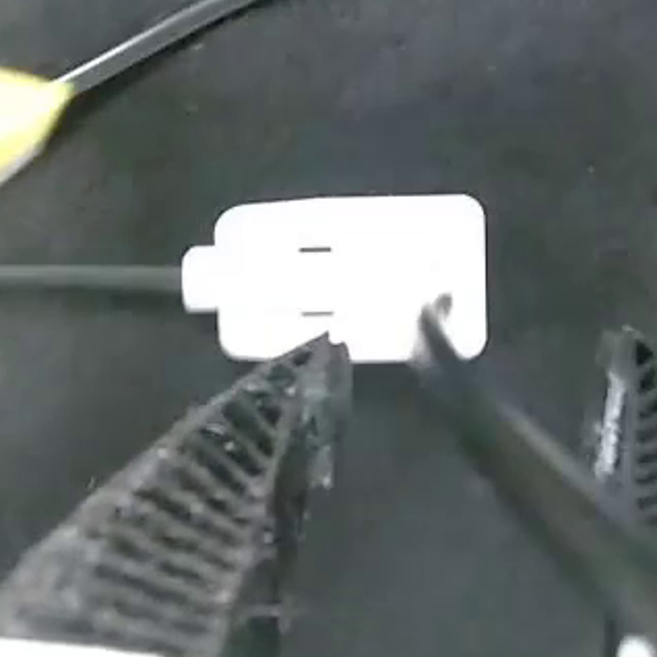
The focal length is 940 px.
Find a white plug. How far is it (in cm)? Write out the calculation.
Position in the image: (350, 267)
Opposite edges: (182, 283), (484, 277)
Apparent size = sqrt((484 - 182)^2 + (283 - 277)^2) = 302 px
Real size ≈ 5.6 cm
Distance = focal length * real size / apparent size = 940 * 5.6 / 302 = 17.4 cm
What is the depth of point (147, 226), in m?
0.184
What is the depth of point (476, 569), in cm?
19.2
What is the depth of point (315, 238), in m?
0.168
